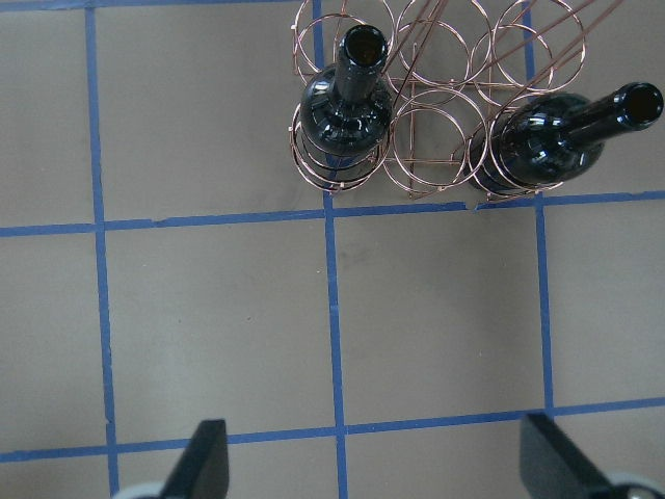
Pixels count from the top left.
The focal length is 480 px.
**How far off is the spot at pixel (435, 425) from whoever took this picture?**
53.4 cm

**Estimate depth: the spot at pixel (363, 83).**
29.3 cm

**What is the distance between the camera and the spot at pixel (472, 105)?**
53.8 cm

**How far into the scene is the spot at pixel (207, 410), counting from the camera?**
51.9 cm

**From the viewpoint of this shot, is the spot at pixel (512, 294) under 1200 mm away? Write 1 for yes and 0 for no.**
1

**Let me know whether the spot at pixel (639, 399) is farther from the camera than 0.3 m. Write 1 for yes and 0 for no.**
1

